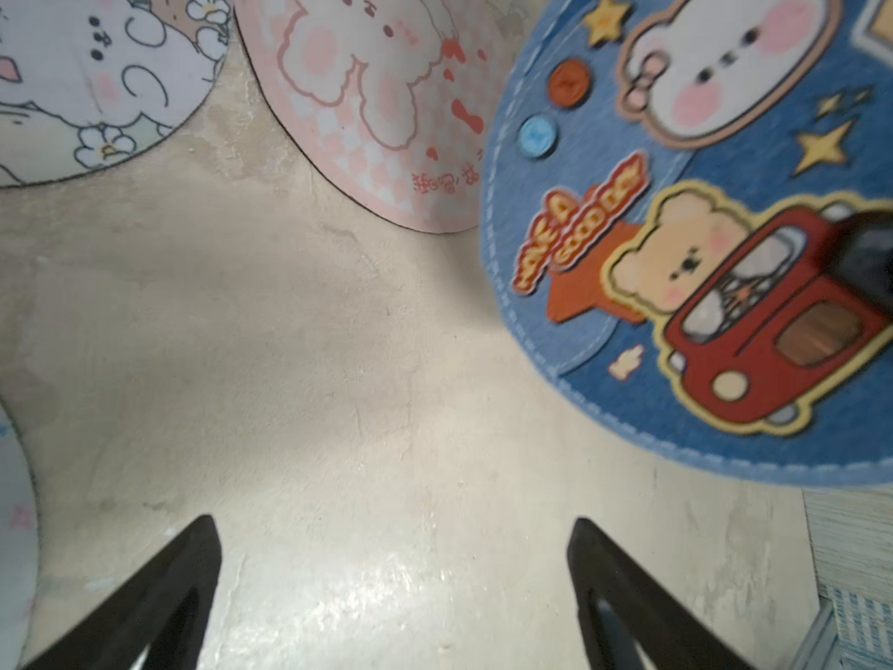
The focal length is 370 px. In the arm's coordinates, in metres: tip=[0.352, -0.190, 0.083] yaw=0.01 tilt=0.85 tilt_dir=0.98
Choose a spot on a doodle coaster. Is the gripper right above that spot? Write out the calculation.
Doodle coaster: at (742, 121)
Going straight down, the gripper lands at: (316, 492)
Gap right in the image ≈ 0.086 m
Gap up in the image ≈ 0.110 m
Image right, in the arm's axes = (cos(yaw), sin(yaw)) = (cos(0.01), sin(0.01)) = (1.000, 0.010)
Image up, in the arm's axes = (-sin(yaw), cos(yaw)) = (-0.010, 1.000)
Move = gap right * image right + gap up * image up = 0.086 * (1.000, 0.010) + 0.110 * (-0.010, 1.000) = (0.085, 0.111) m
Goal = tip + move = (0.352, -0.190) + (0.085, 0.111) = (0.437, -0.079) m
Length of the move = sqrt(0.085^2 + 0.111^2) = 0.140 m
Lined up (within 0.02 m)? 0.140 >= 0.02, so no
